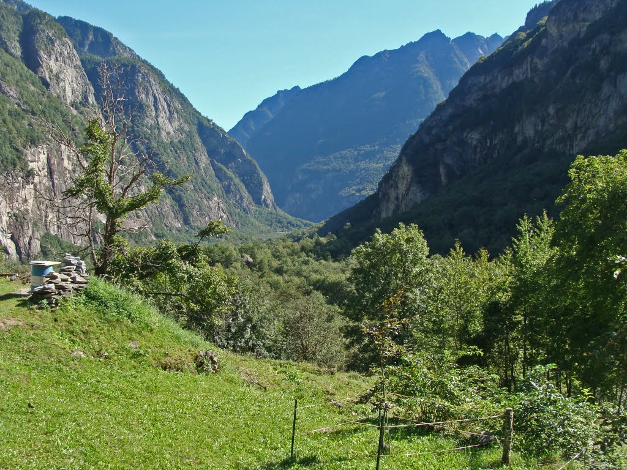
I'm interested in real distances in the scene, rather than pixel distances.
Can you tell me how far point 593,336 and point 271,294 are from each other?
4814 cm

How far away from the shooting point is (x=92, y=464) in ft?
20.8

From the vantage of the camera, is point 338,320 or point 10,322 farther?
point 338,320

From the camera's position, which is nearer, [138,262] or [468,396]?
[468,396]

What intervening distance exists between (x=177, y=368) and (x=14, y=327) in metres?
4.63

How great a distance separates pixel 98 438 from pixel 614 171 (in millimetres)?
15989

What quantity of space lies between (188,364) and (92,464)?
6399 mm

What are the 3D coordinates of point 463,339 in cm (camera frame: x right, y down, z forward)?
(782, 545, 1962)

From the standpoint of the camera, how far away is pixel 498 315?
17.6 meters

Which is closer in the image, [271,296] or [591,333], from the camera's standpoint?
[591,333]

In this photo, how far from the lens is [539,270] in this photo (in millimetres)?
15836

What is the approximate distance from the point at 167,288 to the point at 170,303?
213 cm

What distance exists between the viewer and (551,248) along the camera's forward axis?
17.4 m

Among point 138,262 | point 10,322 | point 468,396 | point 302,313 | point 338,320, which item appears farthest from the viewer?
point 338,320

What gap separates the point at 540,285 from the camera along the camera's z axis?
15.1 meters

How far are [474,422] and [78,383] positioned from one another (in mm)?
9403

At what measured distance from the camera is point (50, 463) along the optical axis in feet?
19.9

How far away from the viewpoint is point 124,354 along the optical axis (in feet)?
37.6

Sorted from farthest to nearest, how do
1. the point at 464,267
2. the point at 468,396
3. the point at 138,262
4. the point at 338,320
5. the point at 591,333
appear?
the point at 338,320 → the point at 464,267 → the point at 138,262 → the point at 591,333 → the point at 468,396

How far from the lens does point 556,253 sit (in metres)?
14.6

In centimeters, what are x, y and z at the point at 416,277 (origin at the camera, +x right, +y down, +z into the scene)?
(642, 265, 2336)

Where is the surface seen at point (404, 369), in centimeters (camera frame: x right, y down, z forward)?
(247, 366, 1019)

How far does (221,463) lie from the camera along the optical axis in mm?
7242
